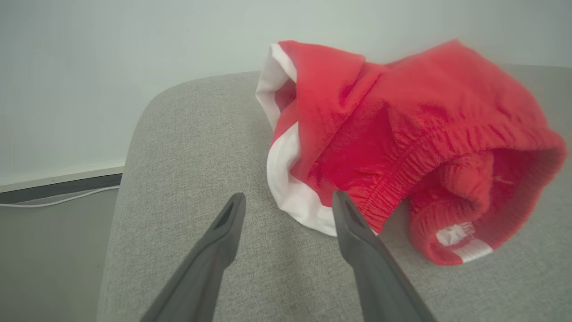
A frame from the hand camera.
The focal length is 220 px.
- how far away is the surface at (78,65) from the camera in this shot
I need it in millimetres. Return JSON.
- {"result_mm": 388}
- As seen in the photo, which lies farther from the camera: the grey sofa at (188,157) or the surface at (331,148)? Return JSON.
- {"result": "grey sofa at (188,157)"}
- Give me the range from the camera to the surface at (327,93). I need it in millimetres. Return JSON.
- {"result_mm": 105}
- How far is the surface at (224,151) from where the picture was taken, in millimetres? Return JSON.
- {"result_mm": 204}
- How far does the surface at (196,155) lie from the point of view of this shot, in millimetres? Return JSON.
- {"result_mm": 205}
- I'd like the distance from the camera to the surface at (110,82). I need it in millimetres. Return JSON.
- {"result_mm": 425}
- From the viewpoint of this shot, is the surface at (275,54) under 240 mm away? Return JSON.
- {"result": true}
